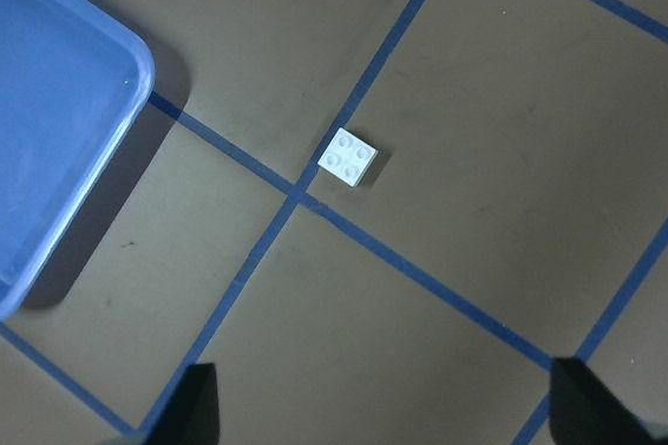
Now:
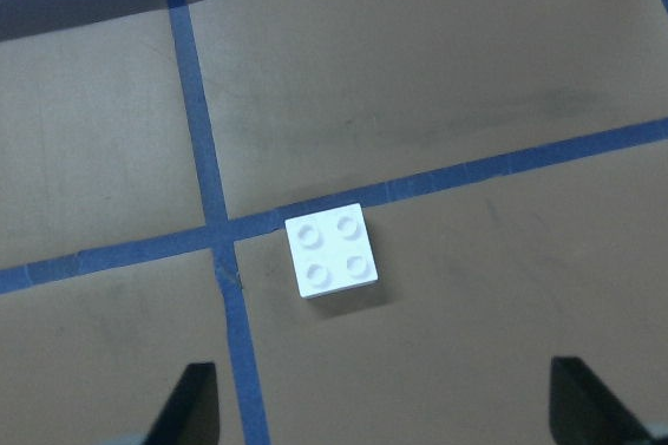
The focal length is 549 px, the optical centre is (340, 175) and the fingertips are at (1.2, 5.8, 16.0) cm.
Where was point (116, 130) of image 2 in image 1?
[211, 193]
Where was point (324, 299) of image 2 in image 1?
[363, 179]
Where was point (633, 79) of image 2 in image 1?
out of view
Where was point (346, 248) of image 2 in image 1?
[352, 150]
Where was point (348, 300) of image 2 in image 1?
[373, 170]
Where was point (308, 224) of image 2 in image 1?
[328, 155]
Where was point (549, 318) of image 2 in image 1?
[462, 98]
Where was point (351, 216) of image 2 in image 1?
[341, 136]
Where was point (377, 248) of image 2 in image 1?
[364, 138]
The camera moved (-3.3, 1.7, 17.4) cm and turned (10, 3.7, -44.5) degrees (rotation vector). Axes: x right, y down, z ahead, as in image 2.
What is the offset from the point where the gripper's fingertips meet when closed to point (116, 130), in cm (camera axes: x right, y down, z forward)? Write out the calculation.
In image 1: (211, 193)
Lens distortion: small
With the camera's turn undone = (211, 193) rotated by (-10, -3.7, 44.5) degrees = (165, 170)
Shift in x = 165 - 116 = 49 px
Pixels from centre = 165 - 340 = -175 px
Depth = (focal length · move right - pixels from centre · move ahead) / shift = (549 · (-3.3) - (-175) · 17.4) / 49 = (-1811.7 - (-3045)) / 49 = 1233.3 / 49 = 25.2 cm
Right of the camera = (x - centre x) · depth / focal length = (116 - 340) · 25.2 / 549 = -10.3 cm
Down from the camera = (y - centre y) · depth / focal length = (130 - 175) · 25.2 / 549 = -2.1 cm
Offset = (right, down, depth) - fingertips = (-10.3, -2.1, 25.2) - (1.2, 5.8, 16.0) = (-11.5, -7.9, 9.2) cm
Would the fingertips close on that exact spot? no
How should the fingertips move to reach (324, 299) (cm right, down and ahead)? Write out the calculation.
In image 1: (363, 179)
Lens distortion: small
With the camera's turn undone = (363, 179) rotated by (-10, -3.7, 44.5) degrees = (286, 269)
Shift in x = 286 - 324 = -38 px
Pixels from centre = 286 - 340 = -54 px
Depth = (focal length · move right - pixels from centre · move ahead) / shift = (549 · (-3.3) - (-54) · 17.4) / (-38) = (-1811.7 - (-939.6)) / (-38) = -872.1 / (-38) = 22.9 cm
Right of the camera = (x - centre x) · depth / focal length = (324 - 340) · 22.9 / 549 = -0.7 cm
Down from the camera = (y - centre y) · depth / focal length = (299 - 175) · 22.9 / 549 = 5.2 cm
Offset = (right, down, depth) - fingertips = (-0.7, 5.2, 22.9) - (1.2, 5.8, 16.0) = (-1.9, -0.6, 6.9) cm
Would the fingertips close on that exact spot? no
